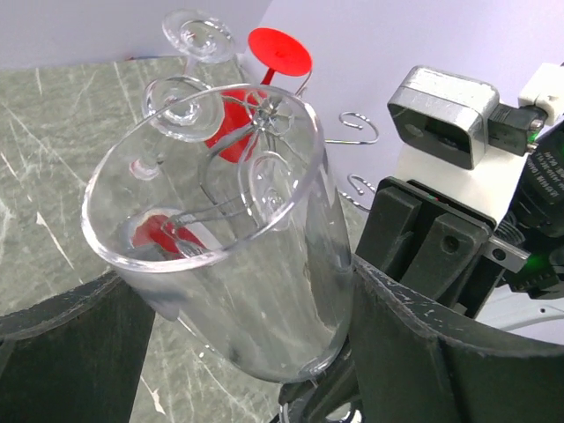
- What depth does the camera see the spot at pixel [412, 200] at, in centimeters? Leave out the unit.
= 19.2
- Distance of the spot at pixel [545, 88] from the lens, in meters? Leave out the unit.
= 0.160
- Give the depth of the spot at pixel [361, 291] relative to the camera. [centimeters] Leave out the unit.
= 11.7
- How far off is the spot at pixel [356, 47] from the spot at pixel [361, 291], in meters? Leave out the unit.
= 0.811
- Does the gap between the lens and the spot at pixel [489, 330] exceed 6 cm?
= yes
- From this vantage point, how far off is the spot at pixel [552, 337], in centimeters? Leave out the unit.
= 78.0
